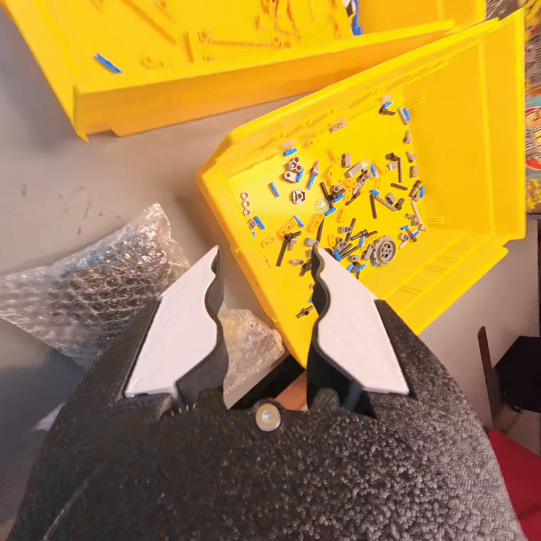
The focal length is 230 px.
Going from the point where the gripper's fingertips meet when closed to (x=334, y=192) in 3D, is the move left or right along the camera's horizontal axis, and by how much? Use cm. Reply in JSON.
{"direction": "right", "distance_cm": 7.3}

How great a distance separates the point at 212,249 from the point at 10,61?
0.613 feet

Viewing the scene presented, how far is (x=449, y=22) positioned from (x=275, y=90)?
0.127 metres

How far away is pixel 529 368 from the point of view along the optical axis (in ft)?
1.384

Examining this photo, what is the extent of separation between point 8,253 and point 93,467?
201 millimetres

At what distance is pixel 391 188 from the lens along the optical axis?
29.6 cm

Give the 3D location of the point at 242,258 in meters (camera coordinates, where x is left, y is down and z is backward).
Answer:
(0.024, -0.010, -0.192)

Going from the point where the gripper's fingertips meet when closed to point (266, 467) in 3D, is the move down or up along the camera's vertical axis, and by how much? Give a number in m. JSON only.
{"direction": "down", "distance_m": 0.053}

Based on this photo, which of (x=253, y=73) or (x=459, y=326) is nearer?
(x=253, y=73)

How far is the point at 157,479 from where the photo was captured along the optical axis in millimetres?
43

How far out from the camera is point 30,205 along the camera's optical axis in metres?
0.165

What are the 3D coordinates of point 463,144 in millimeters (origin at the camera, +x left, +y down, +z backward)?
(-217, -141, -254)

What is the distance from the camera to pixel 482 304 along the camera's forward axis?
33.5 centimetres

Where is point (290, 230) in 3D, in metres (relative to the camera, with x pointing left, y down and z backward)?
(-0.023, -0.044, -0.251)

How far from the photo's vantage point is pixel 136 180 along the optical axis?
18.8 centimetres

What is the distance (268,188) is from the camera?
0.232m

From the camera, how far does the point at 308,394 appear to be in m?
0.236

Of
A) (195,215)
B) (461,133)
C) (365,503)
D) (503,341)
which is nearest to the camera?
(365,503)

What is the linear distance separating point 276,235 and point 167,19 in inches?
7.37

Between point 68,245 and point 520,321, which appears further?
point 520,321

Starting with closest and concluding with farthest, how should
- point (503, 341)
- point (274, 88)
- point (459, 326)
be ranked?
point (274, 88) → point (459, 326) → point (503, 341)

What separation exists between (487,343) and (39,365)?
1.875 feet

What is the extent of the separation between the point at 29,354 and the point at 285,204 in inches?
10.12

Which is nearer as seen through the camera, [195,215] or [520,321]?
[195,215]

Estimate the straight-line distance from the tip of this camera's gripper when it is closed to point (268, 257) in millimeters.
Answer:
94

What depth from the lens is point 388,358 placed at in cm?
6.9

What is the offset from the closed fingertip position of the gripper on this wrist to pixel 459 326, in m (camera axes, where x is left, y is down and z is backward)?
(-0.267, 0.093, -0.168)
